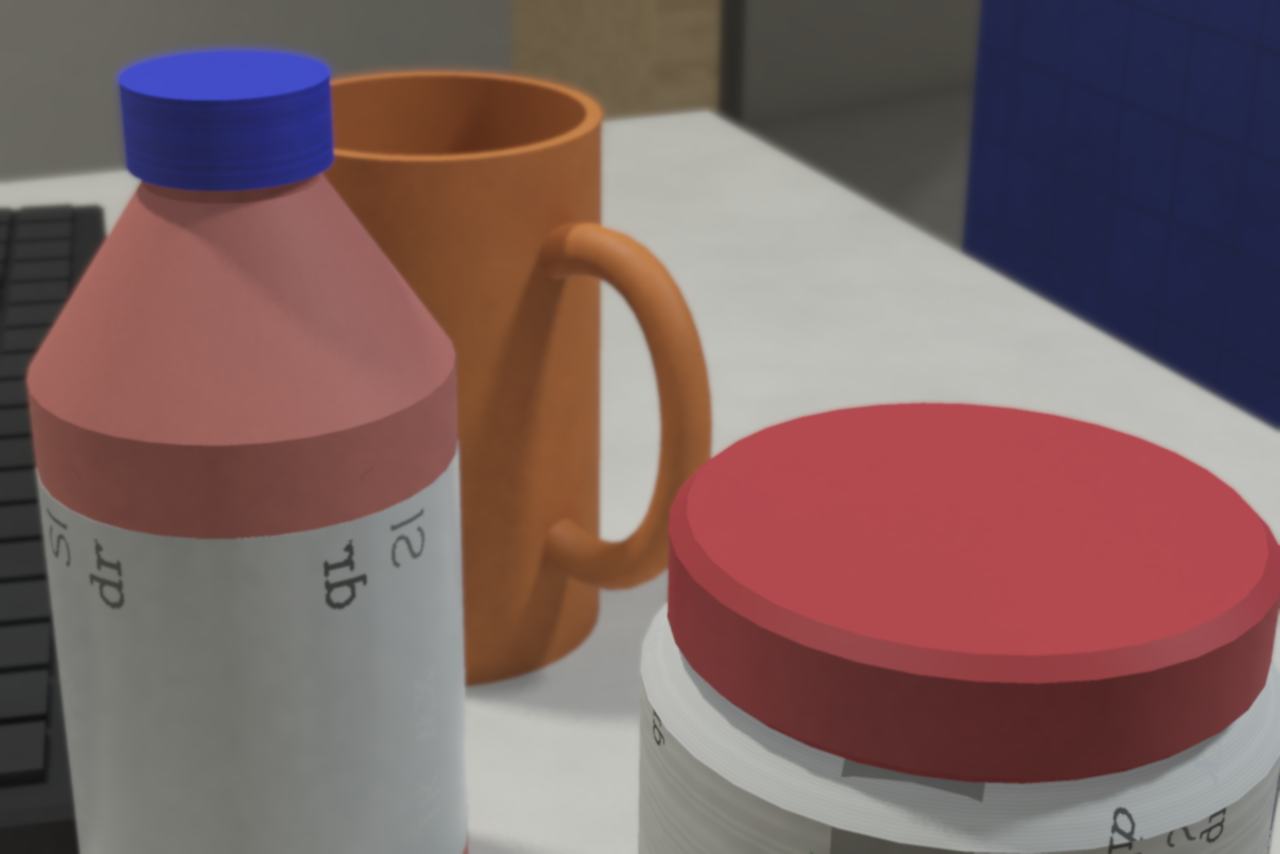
1. Does the camera see the jar @ 960,645 from a shorter distance than the bottle @ 251,495? (Y/N)
Y
2. How far off is the spot at pixel 383,381 from whoever took this picture, in centimetres?
29.9 cm
3. Has the spot at pixel 639,211 got more than 100 cm of space between it and the camera? (Y/N)
N
4. Quick one: how much further out is the spot at pixel 825,390 than the spot at pixel 407,806, in centimetres?
25.0 cm
